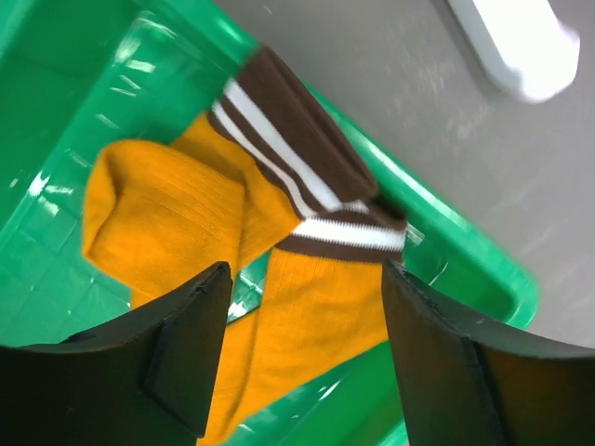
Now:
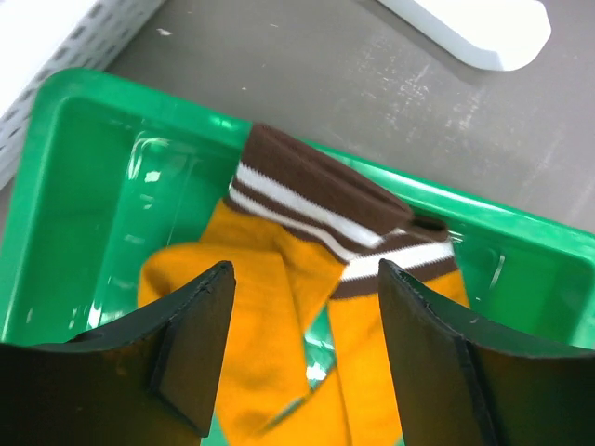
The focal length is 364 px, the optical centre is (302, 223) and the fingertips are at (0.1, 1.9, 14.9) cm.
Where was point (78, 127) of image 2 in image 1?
out of view
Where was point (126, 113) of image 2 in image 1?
out of view
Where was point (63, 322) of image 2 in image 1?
[6, 179]
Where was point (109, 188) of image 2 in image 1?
[95, 56]
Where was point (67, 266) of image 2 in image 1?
[23, 121]
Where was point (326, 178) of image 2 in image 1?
[310, 126]
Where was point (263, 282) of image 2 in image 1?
[218, 208]
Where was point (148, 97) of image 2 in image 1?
out of view
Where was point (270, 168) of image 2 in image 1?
[260, 96]
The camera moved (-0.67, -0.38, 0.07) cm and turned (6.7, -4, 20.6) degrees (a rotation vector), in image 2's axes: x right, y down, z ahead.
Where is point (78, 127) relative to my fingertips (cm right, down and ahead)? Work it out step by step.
In image 1: out of view, so can't triangulate
Depth by eye ≈ 15.0 cm
Right of the camera = (x - centre x) × depth / focal length = (78 - 302) × 15.0 / 364 = -9.2 cm
Down from the camera = (y - centre y) × depth / focal length = (127 - 223) × 15.0 / 364 = -4.0 cm
From the fingertips = (right, down, depth) - fingertips = (-9.2, -4.0, 15.0) - (0.1, 1.9, 14.9) = (-9.3, -5.9, 0.1) cm
If I closed now, would that point be between the fingertips? no
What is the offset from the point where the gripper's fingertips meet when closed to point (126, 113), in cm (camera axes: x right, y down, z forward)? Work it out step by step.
In image 1: out of view, so can't triangulate
Depth by eye ≈ 14.2 cm
Right of the camera = (x - centre x) × depth / focal length = (126 - 302) × 14.2 / 364 = -6.9 cm
Down from the camera = (y - centre y) × depth / focal length = (113 - 223) × 14.2 / 364 = -4.3 cm
From the fingertips = (right, down, depth) - fingertips = (-6.9, -4.3, 14.2) - (0.1, 1.9, 14.9) = (-7.0, -6.2, -0.7) cm
If I closed now, would that point be between the fingertips? no
